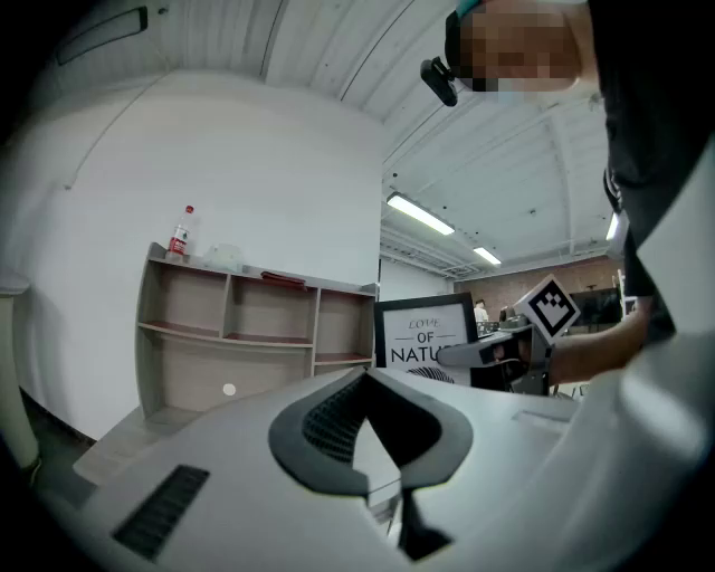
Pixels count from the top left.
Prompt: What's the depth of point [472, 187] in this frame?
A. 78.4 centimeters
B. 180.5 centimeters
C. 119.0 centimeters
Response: B

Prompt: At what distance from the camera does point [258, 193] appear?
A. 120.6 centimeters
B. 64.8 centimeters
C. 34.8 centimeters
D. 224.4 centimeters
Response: B

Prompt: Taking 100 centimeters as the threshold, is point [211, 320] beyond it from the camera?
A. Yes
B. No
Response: B

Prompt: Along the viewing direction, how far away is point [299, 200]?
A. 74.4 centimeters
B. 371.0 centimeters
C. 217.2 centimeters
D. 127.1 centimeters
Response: A

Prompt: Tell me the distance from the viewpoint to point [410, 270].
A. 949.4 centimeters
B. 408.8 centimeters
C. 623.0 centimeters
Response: B

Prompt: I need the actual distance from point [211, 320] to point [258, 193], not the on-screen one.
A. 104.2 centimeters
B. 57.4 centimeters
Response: B

